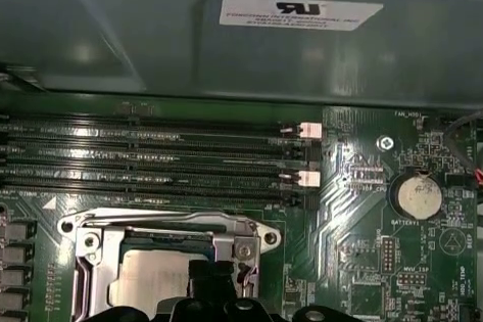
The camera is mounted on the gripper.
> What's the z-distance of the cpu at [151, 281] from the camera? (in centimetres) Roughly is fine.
Looks like 18 centimetres.
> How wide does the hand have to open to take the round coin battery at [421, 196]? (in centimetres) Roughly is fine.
2 centimetres
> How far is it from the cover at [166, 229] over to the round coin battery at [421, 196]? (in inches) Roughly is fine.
Close to 5 inches.
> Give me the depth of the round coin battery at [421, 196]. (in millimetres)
Estimated at 181 millimetres.
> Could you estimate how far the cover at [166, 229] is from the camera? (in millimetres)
The depth is 184 millimetres.
